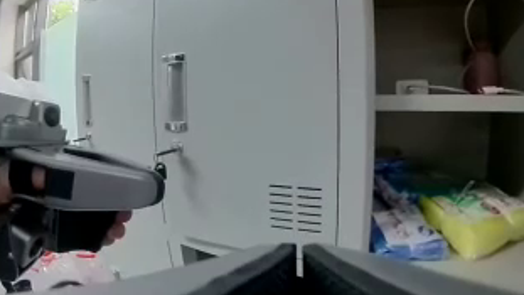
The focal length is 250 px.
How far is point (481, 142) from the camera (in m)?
0.576
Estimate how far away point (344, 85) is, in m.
0.278
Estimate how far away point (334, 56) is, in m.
0.278
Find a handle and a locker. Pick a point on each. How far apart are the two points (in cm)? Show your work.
Handle: at (174, 61), depth ~ 33.6 cm
Locker: at (245, 34), depth ~ 30.6 cm
Offset in the image plane ~ 11.0 cm
Depth offset = 33.6 - 30.6 = 3.0 cm
Straight-line distance = sqrt(offset in the image plane**2 + depth offset**2) = sqrt(11.0**2 + 3.0**2) = 11.4 cm
